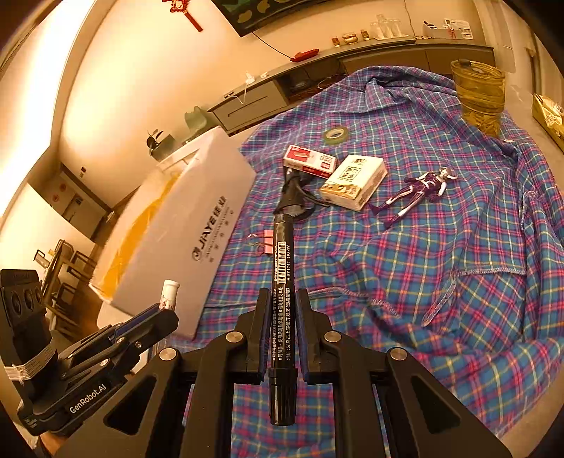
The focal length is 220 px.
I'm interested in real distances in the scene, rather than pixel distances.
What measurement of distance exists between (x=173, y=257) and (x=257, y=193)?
6.96 inches

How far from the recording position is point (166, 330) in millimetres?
134

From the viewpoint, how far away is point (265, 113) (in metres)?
1.48

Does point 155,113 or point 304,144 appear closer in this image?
point 304,144

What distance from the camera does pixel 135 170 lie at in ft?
9.20

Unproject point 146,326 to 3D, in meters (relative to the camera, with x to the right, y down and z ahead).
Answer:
(-0.096, 0.062, 0.123)

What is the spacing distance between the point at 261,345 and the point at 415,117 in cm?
40.7

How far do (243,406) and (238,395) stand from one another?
1.4 cm

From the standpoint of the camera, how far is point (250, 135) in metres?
0.56

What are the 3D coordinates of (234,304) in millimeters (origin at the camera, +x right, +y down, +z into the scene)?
(-56, 78, 247)

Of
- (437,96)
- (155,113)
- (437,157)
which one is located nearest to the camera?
(437,157)

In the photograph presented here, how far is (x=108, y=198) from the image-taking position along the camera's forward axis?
12.357 feet

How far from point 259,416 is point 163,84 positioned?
8.385 ft

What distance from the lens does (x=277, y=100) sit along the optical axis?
135.7 centimetres

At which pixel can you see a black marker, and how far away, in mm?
(282,282), 122 mm

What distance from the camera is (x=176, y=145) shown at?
82.64 inches

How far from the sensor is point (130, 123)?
2.00 meters

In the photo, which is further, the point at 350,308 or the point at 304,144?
the point at 304,144
